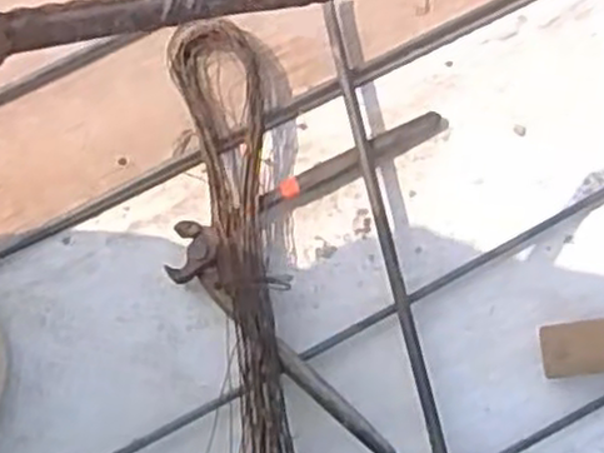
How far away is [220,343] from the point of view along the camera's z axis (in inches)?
25.30

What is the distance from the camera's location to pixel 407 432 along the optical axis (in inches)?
23.87

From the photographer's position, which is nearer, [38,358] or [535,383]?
[535,383]

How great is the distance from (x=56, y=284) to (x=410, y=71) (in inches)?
11.95

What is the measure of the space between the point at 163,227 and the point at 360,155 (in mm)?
156

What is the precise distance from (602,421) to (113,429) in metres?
0.34

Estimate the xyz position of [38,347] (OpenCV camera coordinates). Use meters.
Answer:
(-0.187, 0.087, 0.672)

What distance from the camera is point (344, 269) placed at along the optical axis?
648mm

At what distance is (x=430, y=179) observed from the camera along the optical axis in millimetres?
648

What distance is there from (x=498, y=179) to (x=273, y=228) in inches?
6.69

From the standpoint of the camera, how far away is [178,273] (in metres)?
0.64

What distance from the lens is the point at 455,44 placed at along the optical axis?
66.3 cm

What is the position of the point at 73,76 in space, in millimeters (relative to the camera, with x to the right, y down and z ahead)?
(-169, -112, 696)

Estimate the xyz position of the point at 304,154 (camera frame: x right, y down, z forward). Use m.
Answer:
(0.003, -0.054, 0.666)

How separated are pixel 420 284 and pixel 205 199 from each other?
17.1 centimetres

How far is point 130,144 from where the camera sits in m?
0.68

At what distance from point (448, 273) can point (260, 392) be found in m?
0.16

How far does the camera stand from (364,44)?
2.197 ft

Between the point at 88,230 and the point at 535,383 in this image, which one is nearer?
the point at 535,383

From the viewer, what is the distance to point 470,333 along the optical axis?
621 millimetres
